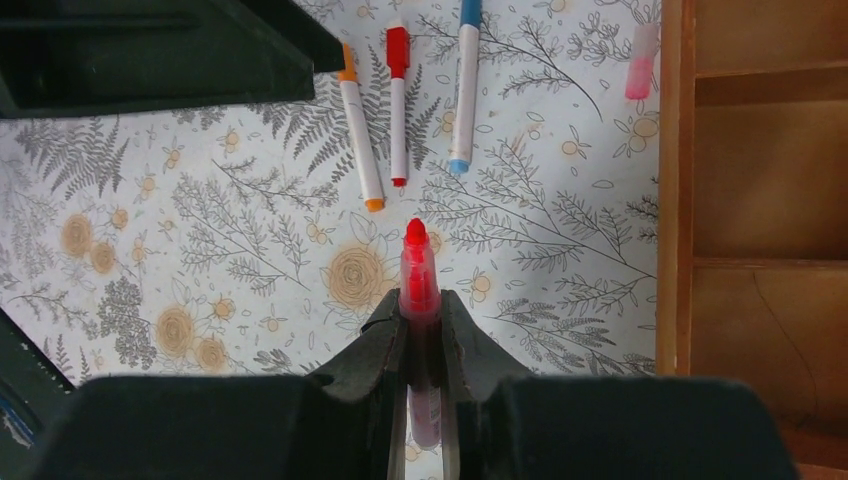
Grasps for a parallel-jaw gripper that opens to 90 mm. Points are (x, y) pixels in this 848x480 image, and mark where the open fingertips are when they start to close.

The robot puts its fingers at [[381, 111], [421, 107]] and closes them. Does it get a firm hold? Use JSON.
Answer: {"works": true}

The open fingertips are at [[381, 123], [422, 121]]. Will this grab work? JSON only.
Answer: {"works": true}

